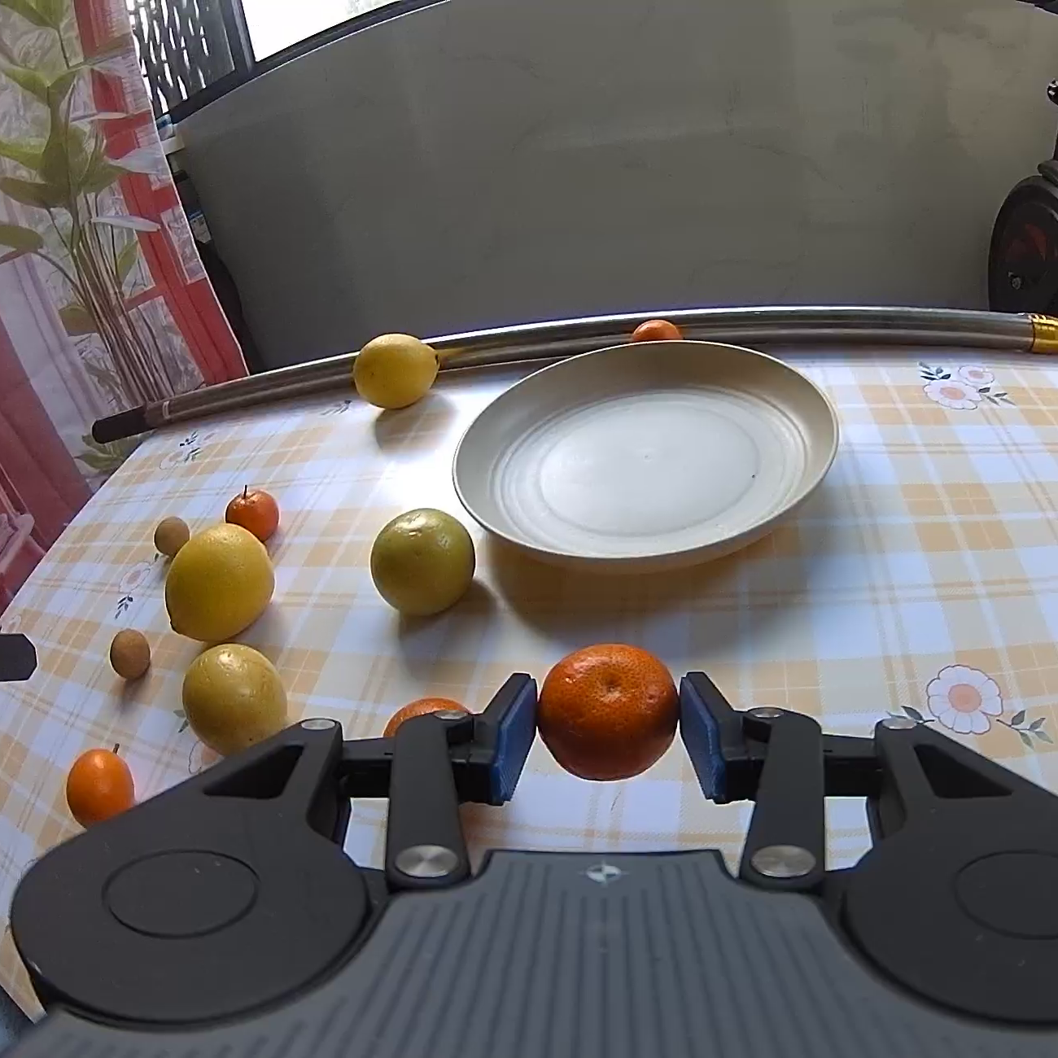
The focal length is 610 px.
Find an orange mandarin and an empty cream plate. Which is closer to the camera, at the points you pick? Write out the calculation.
Orange mandarin: pixel (609, 710), depth ≈ 12.4 cm
Empty cream plate: pixel (649, 456), depth ≈ 32.1 cm
Depths: 12.4 < 32.1
Closer to the camera: orange mandarin
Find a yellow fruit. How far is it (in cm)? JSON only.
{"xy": [234, 698], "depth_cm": 19.6}
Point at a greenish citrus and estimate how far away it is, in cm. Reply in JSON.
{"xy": [421, 562], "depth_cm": 24.4}
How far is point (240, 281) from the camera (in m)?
1.410
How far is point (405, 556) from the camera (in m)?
0.243
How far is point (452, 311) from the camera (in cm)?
144.7
